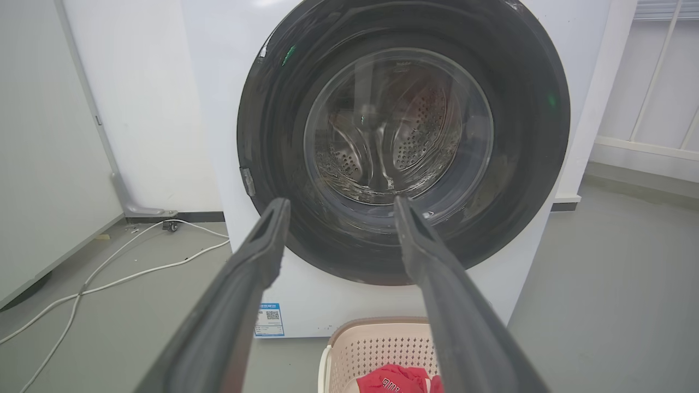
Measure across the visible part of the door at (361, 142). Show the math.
Real size ≈ 49.3 cm
Opposite edges: (237, 142), (567, 142)
Size in the image = 567 - 237 = 330 px
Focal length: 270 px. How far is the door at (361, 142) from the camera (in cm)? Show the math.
Distance = focal length · real size / size in the image = 270 · 49.3 / 330 = 40.3 cm
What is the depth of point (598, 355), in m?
0.601
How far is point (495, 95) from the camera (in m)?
0.387
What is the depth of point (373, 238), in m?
0.499
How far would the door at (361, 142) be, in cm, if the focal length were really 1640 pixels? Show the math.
Distance = focal length · real size / size in the image = 1640 · 49.3 / 330 = 245.0 cm
